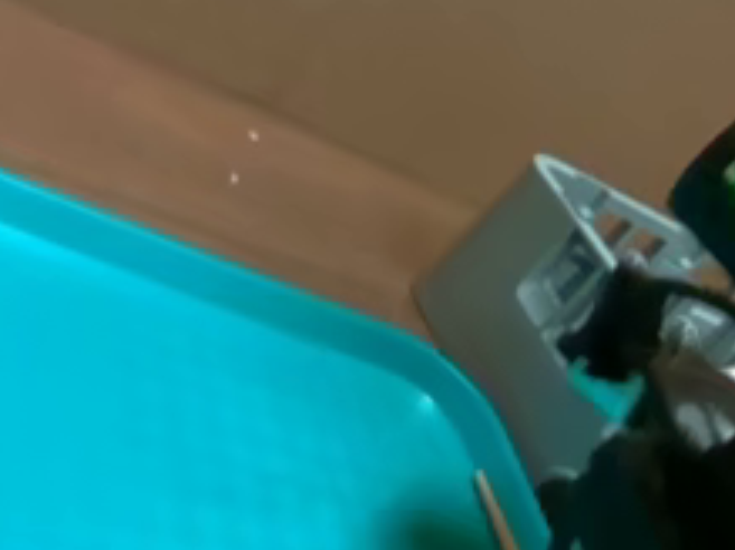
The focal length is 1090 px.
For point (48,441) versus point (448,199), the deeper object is point (448,199).
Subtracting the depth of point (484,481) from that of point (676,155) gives 31.4 centimetres.
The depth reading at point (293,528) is 39.0 centimetres.
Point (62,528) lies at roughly 32.3 centimetres from the camera.
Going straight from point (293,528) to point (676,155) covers 52.0 centimetres.
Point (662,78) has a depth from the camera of 75.9 centimetres.
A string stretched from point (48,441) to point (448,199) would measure 46.0 centimetres.
